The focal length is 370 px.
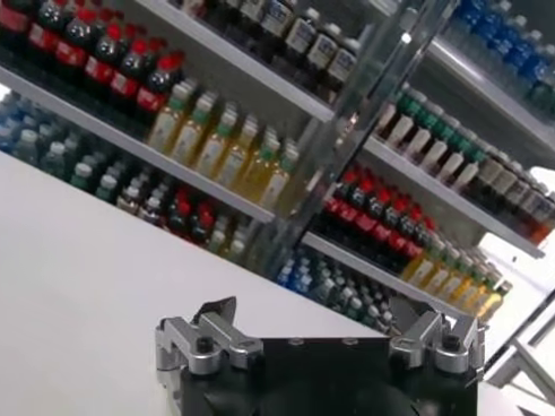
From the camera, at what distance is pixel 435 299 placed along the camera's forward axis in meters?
1.346

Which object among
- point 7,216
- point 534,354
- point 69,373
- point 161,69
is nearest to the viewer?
point 69,373

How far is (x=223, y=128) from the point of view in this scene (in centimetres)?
108.8

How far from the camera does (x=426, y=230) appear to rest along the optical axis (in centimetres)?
127.3

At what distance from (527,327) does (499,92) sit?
0.849 m

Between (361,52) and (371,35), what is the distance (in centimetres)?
5.6

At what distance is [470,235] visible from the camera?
1.684 meters

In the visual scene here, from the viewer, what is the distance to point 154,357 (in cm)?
38.6

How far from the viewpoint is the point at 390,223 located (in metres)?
1.243

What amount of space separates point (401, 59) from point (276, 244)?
2.002 ft

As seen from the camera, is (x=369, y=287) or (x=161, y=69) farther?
(x=369, y=287)

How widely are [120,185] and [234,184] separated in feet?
1.191

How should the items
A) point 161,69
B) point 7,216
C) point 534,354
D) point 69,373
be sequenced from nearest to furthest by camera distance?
point 69,373
point 7,216
point 161,69
point 534,354

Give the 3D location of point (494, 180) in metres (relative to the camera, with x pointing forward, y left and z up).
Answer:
(1.255, -0.752, 0.096)

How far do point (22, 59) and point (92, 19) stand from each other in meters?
0.205

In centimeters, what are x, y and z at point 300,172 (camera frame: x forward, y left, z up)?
(112.3, -6.9, 10.7)

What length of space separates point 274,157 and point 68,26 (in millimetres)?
628

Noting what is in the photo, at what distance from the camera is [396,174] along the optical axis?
1.508m

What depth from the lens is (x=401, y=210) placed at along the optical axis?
1.273 m

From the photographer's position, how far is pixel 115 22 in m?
1.092

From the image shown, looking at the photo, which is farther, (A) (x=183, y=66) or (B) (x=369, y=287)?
(B) (x=369, y=287)

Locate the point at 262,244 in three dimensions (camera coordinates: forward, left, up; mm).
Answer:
(1173, 44, -115)
